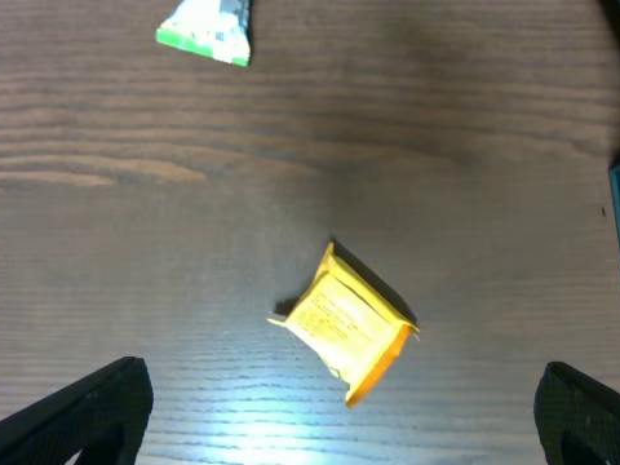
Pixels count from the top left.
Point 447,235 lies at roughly 26.2cm from the camera.
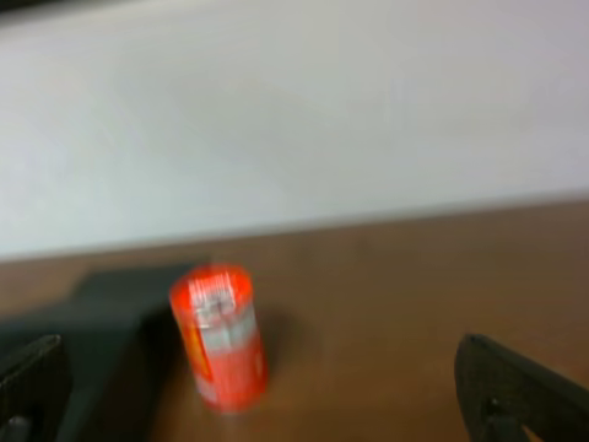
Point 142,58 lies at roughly 56.4cm from the camera.
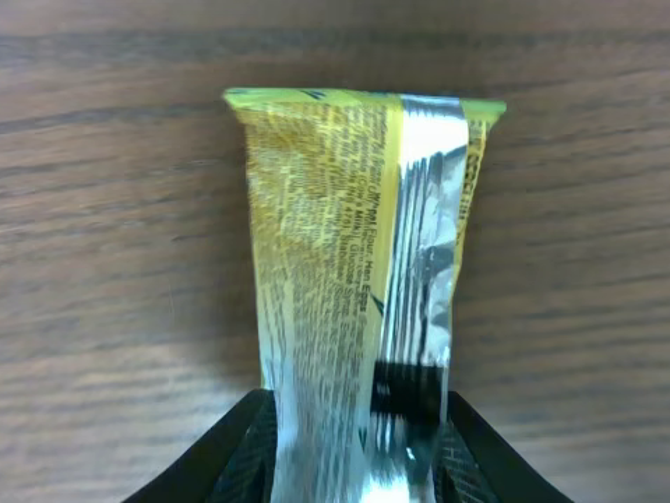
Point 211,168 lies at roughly 11.4cm from the camera.
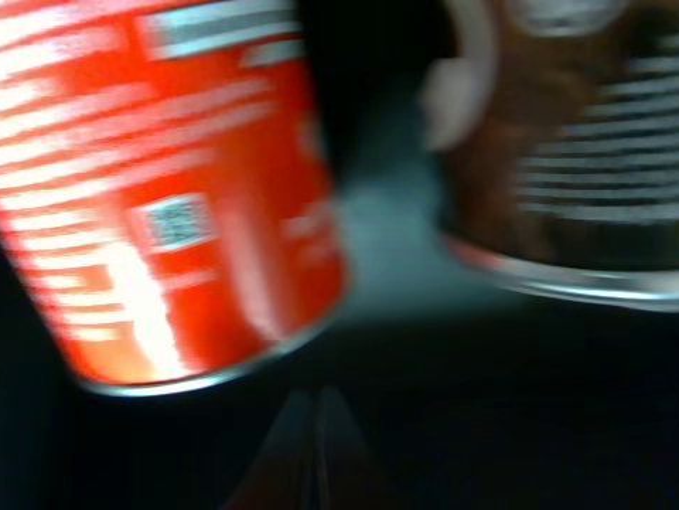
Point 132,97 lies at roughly 6.0cm from the camera.
